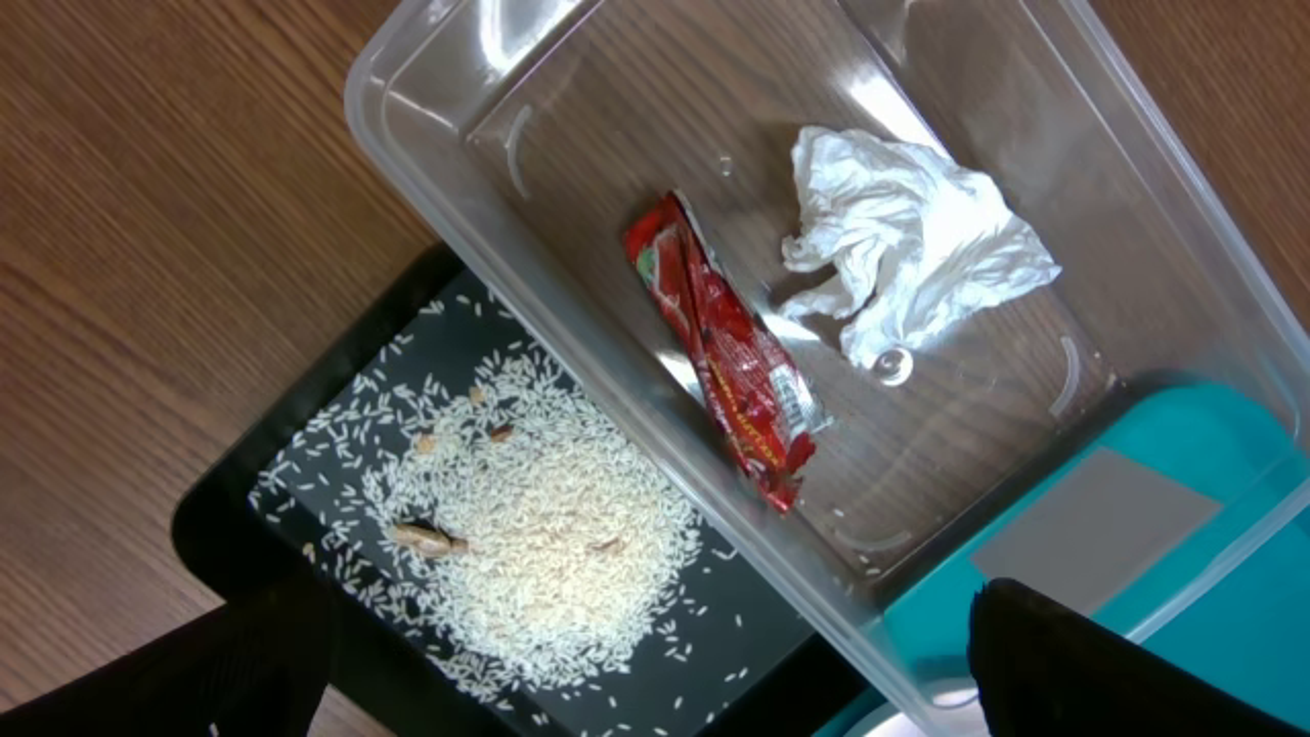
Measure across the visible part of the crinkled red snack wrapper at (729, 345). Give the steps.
Actual span ≈ 13.5 cm
Endpoints: (653, 209), (800, 472)
Apparent span = √((800 - 653)² + (472 - 209)²) = 301 px
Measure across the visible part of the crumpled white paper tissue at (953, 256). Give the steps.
Actual span ≈ 11.5 cm
Endpoints: (782, 242), (1062, 266)
Apparent span = √((1062 - 782)² + (266 - 242)²) = 281 px
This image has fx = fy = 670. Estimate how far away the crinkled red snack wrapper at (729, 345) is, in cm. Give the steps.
Distance from the camera = focal length · actual span / apparent span = 670 · 13.5 / 301 = 30.0 cm
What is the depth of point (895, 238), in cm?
24.4
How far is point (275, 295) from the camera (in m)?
0.29
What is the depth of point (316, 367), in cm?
29.8
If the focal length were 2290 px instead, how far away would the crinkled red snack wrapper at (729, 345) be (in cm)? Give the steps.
Distance from the camera = focal length · actual span / apparent span = 2290 · 13.5 / 301 = 102.7 cm
